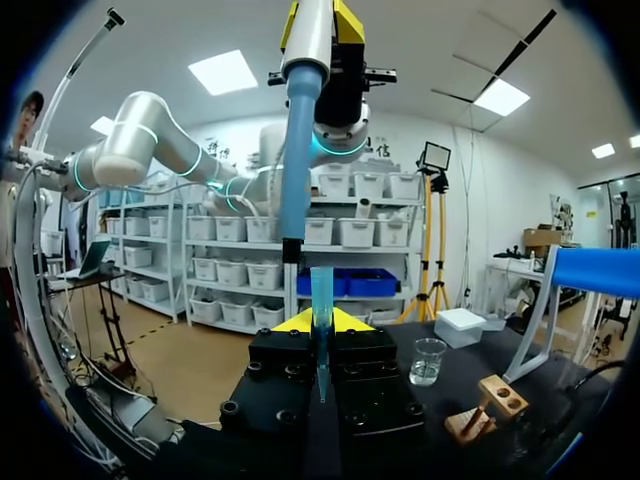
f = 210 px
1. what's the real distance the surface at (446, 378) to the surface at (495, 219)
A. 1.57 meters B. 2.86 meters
B.
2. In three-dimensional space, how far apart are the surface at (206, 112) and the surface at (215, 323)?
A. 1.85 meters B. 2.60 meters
B.
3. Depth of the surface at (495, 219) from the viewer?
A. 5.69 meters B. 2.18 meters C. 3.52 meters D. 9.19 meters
B.
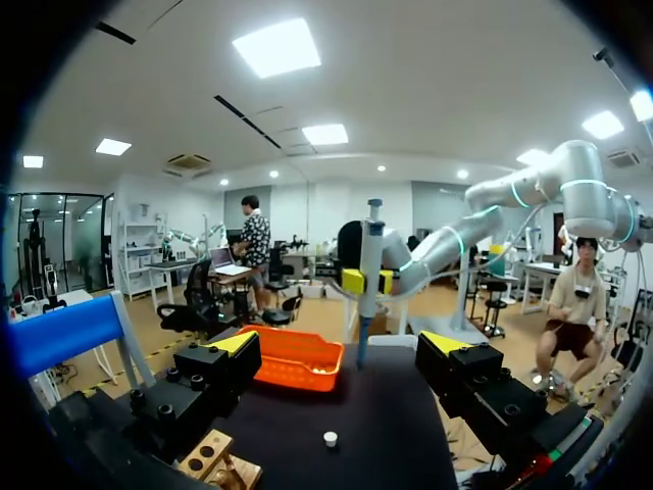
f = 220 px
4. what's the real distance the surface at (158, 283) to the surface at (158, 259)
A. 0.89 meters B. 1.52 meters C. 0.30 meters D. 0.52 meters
D.
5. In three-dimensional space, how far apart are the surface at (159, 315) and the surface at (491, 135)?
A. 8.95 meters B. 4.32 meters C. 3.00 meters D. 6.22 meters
B.
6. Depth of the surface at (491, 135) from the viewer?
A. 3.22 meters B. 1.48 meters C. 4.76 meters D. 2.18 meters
D.
